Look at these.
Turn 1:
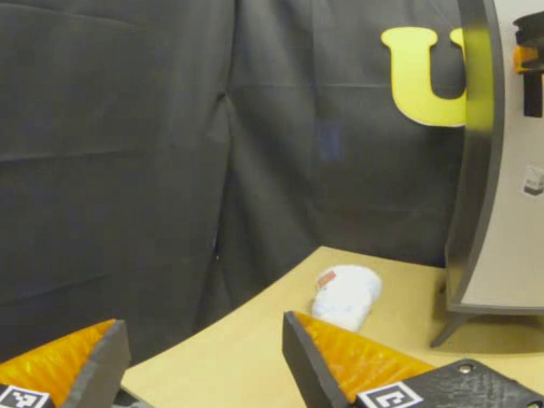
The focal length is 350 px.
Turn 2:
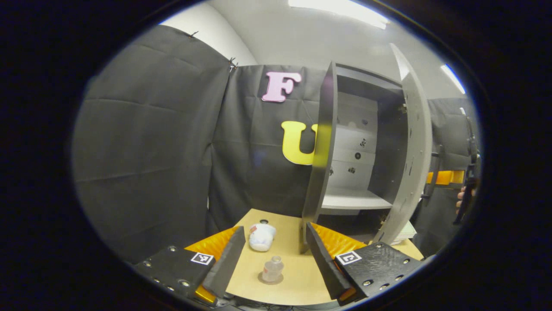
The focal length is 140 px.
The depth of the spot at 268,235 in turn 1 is 123.3 centimeters.
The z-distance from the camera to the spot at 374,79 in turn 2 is 39.1 centimeters.
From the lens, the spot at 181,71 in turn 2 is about 57.0 centimeters away.
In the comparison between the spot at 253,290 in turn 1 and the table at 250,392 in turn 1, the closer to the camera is the table at 250,392 in turn 1.
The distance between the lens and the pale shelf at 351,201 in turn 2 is 50.7 centimeters.
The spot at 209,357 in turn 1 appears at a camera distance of 55.5 centimeters.
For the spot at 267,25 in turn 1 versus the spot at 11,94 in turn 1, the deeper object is the spot at 267,25 in turn 1.
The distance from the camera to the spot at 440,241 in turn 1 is 96.8 centimeters.
